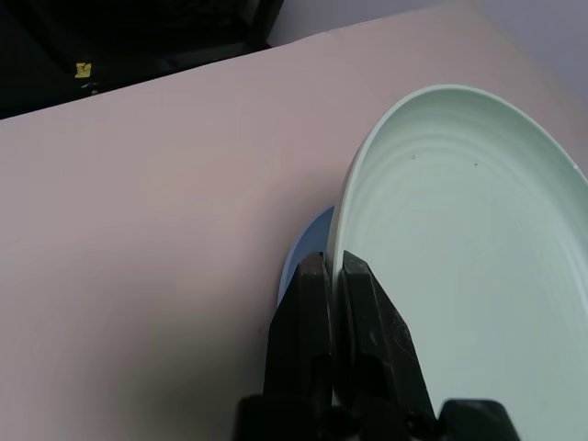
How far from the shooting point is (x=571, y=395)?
0.514 feet

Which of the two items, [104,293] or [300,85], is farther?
[300,85]

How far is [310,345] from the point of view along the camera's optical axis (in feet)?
0.25

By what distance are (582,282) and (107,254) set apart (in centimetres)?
23.8

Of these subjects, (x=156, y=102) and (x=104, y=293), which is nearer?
(x=104, y=293)

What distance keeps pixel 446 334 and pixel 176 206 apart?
15.6cm

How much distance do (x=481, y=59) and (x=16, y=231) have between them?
704mm

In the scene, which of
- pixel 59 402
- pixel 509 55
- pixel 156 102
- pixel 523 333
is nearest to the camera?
pixel 59 402

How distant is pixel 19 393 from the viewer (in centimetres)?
13.7

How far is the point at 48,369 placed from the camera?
14.5 centimetres

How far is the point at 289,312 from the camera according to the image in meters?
0.09

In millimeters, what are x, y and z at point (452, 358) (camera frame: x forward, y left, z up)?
(148, -65, -56)

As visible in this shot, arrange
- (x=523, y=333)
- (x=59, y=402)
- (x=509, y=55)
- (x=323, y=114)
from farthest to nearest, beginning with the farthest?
(x=509, y=55) → (x=323, y=114) → (x=523, y=333) → (x=59, y=402)

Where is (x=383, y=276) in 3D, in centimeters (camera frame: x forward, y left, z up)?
(14.4, -3.5, -2.1)

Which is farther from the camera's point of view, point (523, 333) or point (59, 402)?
point (523, 333)

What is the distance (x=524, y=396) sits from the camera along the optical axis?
15.1 centimetres

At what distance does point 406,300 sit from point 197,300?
0.10 m

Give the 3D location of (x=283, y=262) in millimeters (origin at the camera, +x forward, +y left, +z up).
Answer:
(222, 7, -24)

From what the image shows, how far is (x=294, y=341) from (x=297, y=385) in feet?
0.04

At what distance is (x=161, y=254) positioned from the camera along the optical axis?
191mm

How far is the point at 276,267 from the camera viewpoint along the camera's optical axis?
21.8 cm

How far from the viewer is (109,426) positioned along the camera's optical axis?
0.472 ft

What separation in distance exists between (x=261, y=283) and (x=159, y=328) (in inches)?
2.37
